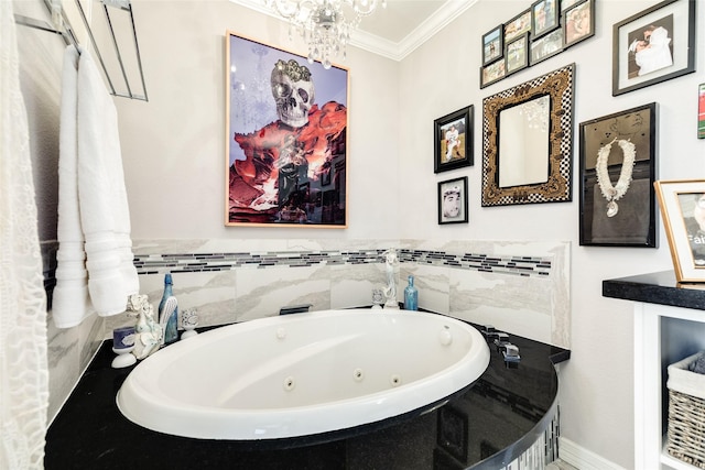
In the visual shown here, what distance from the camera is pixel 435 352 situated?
5.44 feet

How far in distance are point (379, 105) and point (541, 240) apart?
1.51 metres

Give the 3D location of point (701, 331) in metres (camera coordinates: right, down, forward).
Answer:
(0.89, 0.25, 0.78)

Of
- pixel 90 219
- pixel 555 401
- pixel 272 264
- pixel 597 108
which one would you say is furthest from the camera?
pixel 272 264

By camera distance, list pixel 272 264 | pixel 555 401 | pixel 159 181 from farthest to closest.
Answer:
pixel 272 264
pixel 159 181
pixel 555 401

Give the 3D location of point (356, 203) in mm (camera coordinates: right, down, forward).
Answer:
(28, -235, 2260)

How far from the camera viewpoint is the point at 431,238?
2154mm

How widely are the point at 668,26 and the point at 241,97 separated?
76.2 inches

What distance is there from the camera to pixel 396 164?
245 cm

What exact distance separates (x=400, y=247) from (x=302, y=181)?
0.92 meters

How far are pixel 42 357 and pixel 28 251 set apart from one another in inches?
5.8

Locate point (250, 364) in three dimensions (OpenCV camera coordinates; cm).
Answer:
(-51, 65, 153)

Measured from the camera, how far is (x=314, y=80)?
206 cm

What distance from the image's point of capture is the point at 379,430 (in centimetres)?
82

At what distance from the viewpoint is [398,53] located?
240cm

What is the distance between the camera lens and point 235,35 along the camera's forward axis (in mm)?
1782

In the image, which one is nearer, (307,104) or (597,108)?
(597,108)

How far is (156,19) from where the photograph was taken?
1.63 meters

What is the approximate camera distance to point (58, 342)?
87cm

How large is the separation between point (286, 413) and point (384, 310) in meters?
1.14

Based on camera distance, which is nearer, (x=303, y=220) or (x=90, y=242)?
(x=90, y=242)

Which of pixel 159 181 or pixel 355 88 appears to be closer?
pixel 159 181

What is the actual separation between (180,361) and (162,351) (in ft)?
0.26
